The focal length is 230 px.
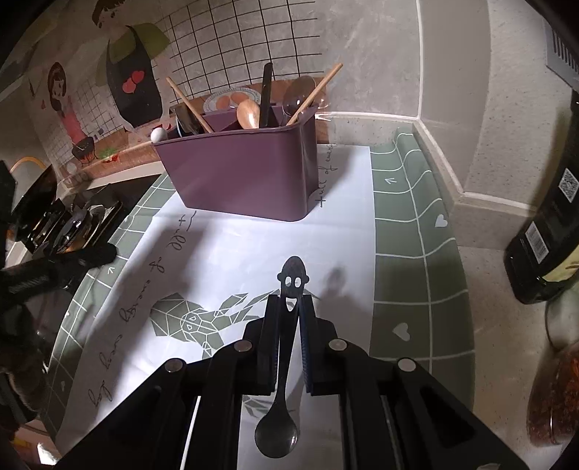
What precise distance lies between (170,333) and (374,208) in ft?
0.81

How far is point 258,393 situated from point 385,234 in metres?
0.19

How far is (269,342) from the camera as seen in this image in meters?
0.08

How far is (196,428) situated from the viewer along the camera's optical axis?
3.8 cm

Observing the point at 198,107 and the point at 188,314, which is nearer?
the point at 188,314

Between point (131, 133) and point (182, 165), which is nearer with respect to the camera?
point (182, 165)

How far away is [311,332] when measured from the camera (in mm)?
87

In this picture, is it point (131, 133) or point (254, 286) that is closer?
point (254, 286)

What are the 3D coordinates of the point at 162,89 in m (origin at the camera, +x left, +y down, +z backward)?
(0.253, -0.296, -0.331)

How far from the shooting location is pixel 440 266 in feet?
0.53

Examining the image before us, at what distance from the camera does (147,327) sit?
17.9 cm

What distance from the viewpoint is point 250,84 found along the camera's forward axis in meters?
0.31

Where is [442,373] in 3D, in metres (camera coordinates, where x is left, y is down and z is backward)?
(-0.109, 0.097, -0.110)

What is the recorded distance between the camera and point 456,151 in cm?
17.0

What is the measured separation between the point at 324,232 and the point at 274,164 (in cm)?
8.5

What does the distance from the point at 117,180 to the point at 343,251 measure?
0.59m

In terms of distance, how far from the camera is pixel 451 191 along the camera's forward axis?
0.553 feet
